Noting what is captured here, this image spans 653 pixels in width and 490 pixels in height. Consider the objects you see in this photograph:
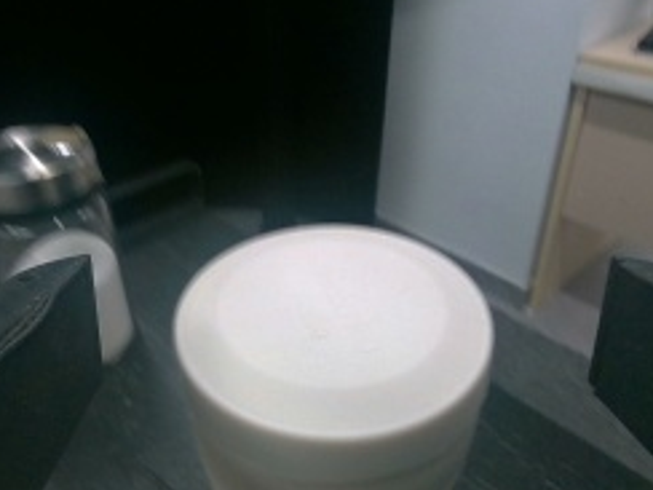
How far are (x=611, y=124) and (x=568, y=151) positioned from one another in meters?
0.133

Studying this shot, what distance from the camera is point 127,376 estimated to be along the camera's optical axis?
1.715 feet

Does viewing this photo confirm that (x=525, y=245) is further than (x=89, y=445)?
Yes

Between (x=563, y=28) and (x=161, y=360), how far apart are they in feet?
4.555

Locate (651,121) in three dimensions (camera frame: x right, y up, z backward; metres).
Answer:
(0.772, 0.294, -1.426)

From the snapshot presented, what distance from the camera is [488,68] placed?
1.701m

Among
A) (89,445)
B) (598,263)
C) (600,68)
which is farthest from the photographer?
(598,263)

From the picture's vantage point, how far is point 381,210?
89.00 inches

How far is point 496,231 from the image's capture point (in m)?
1.907

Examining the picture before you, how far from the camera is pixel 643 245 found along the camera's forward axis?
1558 millimetres

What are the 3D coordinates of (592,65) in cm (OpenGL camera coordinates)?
(65.3, 44.2, -146.6)

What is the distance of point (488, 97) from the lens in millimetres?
1738

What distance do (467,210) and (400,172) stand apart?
0.294 meters

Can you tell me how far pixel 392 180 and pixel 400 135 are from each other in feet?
0.608

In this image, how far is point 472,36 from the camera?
66.83 inches

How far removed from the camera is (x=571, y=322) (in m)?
1.933

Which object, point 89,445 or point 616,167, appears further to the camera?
point 616,167
